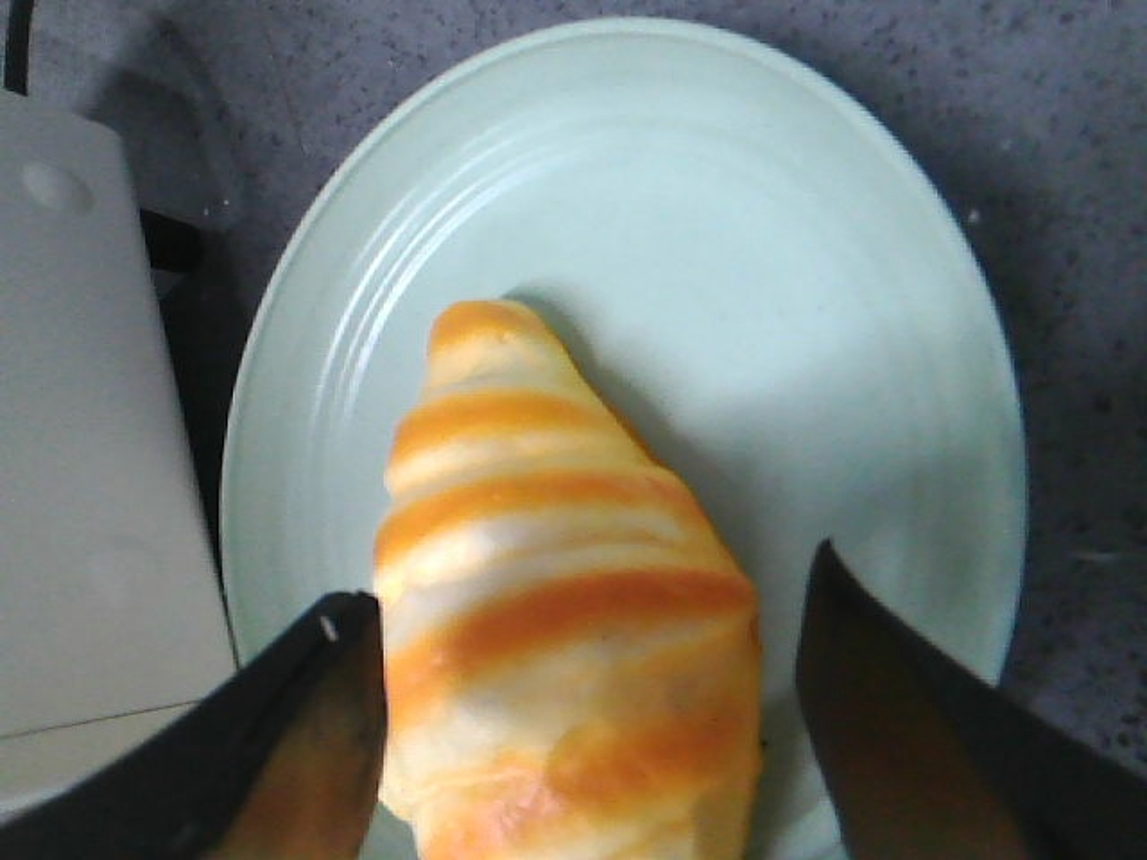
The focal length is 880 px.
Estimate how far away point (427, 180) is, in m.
0.226
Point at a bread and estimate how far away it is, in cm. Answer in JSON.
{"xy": [570, 649], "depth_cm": 13.6}
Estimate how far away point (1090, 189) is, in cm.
15.9
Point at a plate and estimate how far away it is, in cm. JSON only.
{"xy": [742, 258], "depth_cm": 18.8}
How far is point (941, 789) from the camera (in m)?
0.076
